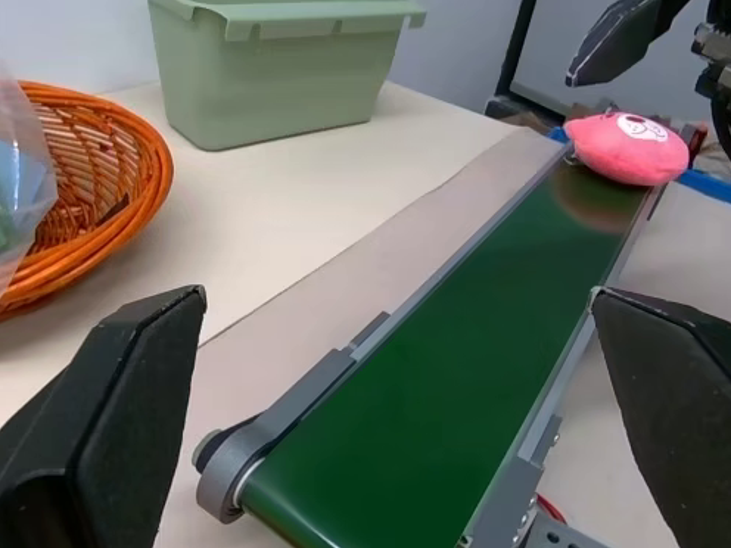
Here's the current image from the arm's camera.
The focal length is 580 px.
1. How far is the surface at column 117, row 224 away from the surface at column 386, row 271?
20.1 centimetres
2. Along the viewing direction, how far away is the pink toy located at column 625, row 148?
48.1 centimetres
3. In the actual world, the pink toy located at column 625, row 148 is how far from the surface at column 497, row 470?
34.2 centimetres
4. How far apart are the surface at column 518, row 513 and the surface at column 145, row 463 in real space, point to point?
18.7 centimetres
5. Depth order question: does the surface at column 386, row 271 come after the surface at column 518, row 513 going away from the camera? (Y/N)
Y
6. Depth reading at the surface at column 145, row 463?
7.3 centimetres
7. Please determine whether the surface at column 497, row 470 is closer to the camera than the surface at column 619, row 310. (Y/N)
N
